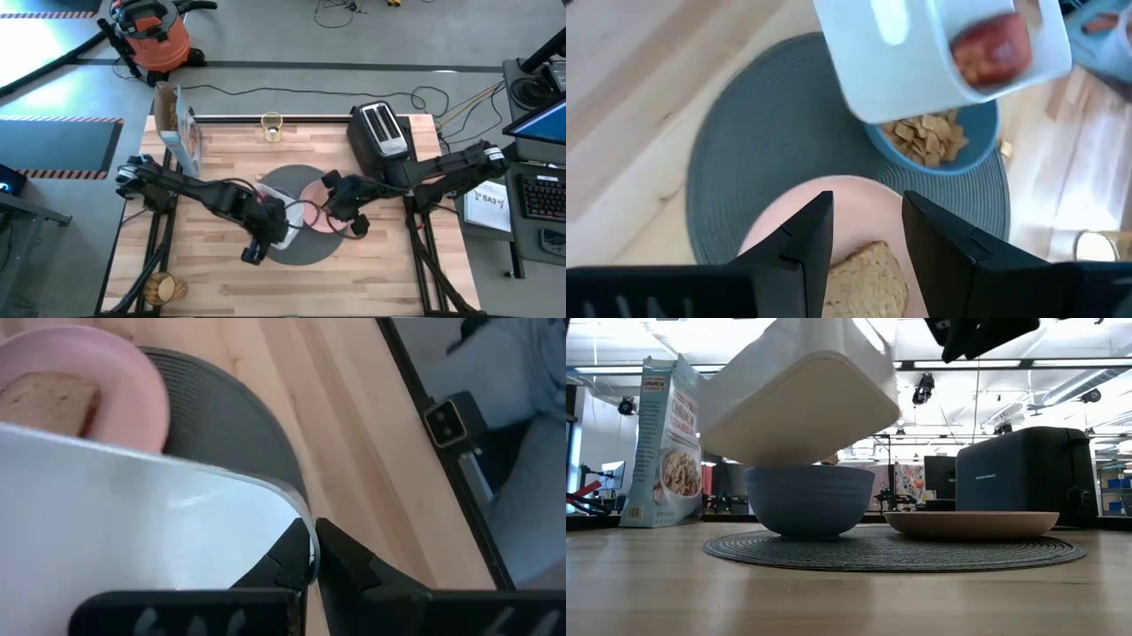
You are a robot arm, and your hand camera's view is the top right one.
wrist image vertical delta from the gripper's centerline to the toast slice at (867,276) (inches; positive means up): -5.7
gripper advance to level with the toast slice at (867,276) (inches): 4.7
